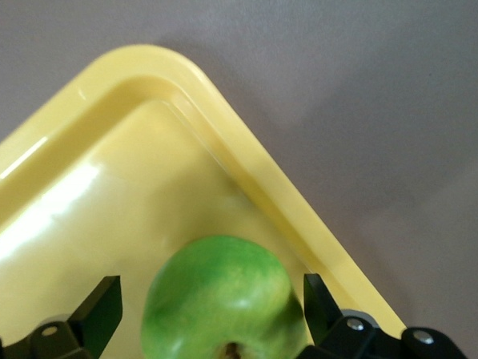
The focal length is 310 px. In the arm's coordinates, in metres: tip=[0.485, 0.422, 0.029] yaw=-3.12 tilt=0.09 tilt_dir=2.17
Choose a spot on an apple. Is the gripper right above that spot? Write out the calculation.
Apple: pixel (224, 299)
Spot straight below the gripper: (212, 280)
Offset right in the picture ≈ 0.005 m
Offset up in the picture ≈ 0.012 m (measured parallel to the ground, though from here the point appears below the landing spot)
Picture right, in the arm's axes = (cos(yaw), sin(yaw)) = (cos(-3.12), sin(-3.12)) = (-1.000, -0.022)
Picture up, in the arm's axes = (-sin(yaw), cos(yaw)) = (0.022, -1.000)
Move = offset right · picture right + offset up · picture up = 0.005 · (-1.000, -0.022) + 0.012 · (0.022, -1.000) = (-0.005, -0.012) m
Target = tip + move = (0.485, 0.422) + (-0.005, -0.012) = (0.480, 0.410) m
Distance to move = √((-0.005)² + (-0.012)²) = 0.013 m
Lined up (within 0.02 m)? 0.013 < 0.02, so yes
